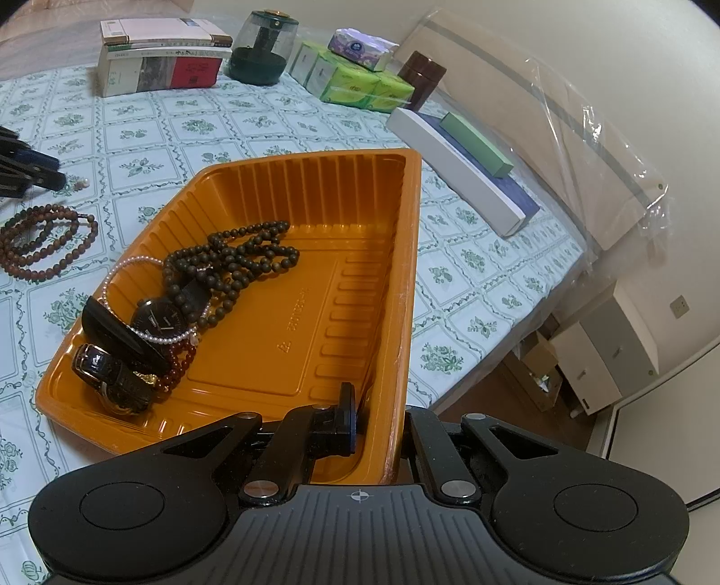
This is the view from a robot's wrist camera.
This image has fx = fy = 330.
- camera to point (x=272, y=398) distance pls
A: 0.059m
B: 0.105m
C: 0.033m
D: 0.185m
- D
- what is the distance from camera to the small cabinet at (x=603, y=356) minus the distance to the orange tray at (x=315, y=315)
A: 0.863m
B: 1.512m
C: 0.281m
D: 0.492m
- A
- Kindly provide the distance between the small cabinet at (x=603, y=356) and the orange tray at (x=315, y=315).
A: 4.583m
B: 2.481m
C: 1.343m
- C
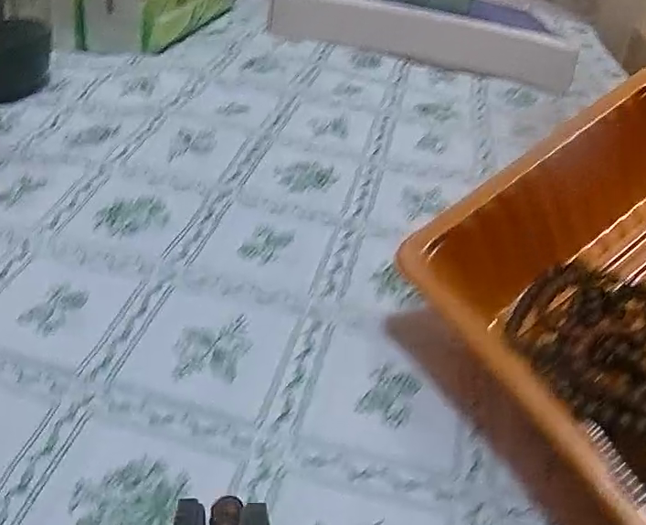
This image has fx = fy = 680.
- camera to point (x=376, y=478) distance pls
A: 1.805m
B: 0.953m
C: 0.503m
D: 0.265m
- D
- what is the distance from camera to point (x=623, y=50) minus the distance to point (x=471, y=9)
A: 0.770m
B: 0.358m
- A
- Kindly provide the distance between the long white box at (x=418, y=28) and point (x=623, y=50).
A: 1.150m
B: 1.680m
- A
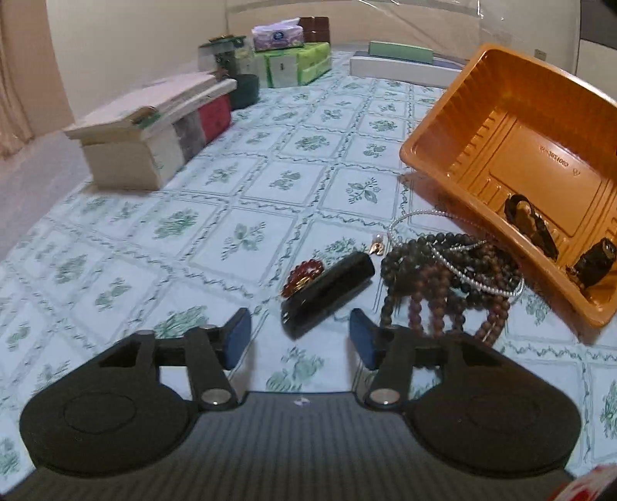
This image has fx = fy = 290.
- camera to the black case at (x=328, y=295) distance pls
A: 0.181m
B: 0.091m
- A
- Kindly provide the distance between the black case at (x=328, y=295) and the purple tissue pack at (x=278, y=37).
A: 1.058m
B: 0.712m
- B
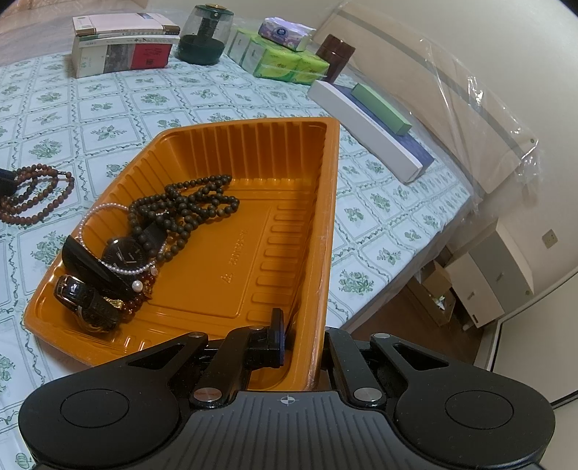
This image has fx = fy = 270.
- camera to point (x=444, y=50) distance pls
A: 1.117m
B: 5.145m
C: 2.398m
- A
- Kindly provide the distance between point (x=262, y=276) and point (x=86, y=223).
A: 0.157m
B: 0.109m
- A
